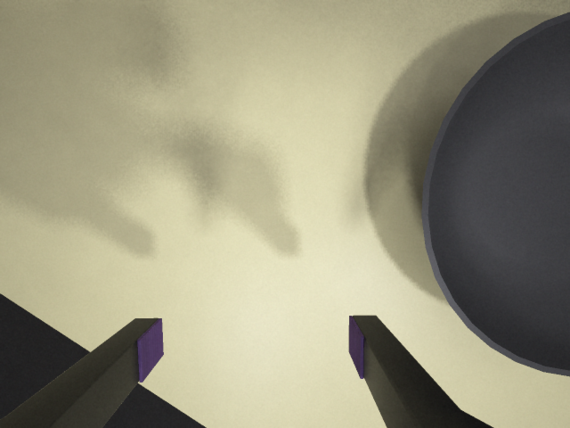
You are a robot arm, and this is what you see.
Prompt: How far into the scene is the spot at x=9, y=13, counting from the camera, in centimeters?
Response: 13.4 cm

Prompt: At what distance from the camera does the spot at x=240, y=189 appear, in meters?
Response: 0.143 m

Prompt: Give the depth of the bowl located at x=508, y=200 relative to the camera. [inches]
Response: 5.5 in

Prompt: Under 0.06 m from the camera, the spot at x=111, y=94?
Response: no

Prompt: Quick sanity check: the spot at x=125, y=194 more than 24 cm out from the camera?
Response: no

